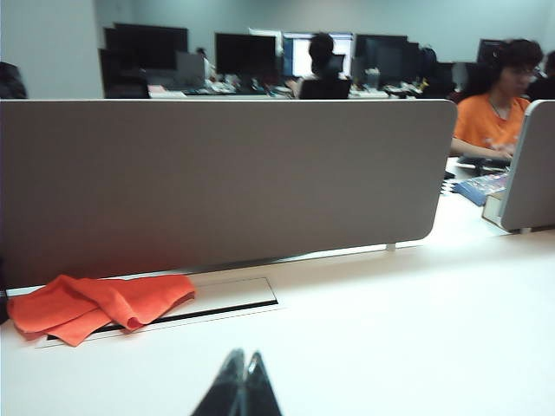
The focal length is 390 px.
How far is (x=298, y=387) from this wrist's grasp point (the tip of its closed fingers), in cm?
50.0

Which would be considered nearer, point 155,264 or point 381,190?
point 155,264

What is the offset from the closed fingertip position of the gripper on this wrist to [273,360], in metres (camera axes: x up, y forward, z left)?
(-0.190, 0.497, 0.008)

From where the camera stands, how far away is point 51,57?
6.874 ft

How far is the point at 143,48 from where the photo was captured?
400.2 centimetres

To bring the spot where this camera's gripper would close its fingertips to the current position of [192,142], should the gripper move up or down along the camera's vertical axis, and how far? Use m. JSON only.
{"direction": "up", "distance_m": 0.153}

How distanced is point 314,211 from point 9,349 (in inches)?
22.19

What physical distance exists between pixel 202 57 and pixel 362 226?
4072mm

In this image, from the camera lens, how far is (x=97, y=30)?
2.24 metres

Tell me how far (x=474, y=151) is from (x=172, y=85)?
3466 millimetres

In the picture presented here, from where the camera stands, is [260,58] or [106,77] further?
[260,58]

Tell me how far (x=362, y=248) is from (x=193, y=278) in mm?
402

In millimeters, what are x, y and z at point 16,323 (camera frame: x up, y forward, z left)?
(-181, 623, 425)

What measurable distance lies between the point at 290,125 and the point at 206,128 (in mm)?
152

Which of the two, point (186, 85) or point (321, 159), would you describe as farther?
point (186, 85)

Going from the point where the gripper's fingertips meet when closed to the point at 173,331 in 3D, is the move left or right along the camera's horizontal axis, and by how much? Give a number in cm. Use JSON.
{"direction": "left", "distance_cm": 17.3}

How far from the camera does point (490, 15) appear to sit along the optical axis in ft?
16.57

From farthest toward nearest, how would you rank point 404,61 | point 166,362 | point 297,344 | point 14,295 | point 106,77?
1. point 404,61
2. point 106,77
3. point 14,295
4. point 297,344
5. point 166,362

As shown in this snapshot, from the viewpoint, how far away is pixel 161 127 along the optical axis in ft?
2.15

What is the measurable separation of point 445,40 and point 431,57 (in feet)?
1.90

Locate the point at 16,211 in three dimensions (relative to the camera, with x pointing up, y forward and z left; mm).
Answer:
(-3, 641, 434)

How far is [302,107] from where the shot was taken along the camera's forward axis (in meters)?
0.71

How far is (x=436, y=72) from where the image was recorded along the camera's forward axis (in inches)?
170.24

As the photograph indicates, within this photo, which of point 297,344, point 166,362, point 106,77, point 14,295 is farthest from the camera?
point 106,77

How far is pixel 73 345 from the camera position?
1.985ft

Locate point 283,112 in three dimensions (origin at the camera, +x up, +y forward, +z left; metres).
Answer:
(0.174, 0.706, 0.003)

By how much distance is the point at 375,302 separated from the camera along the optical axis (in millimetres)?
740
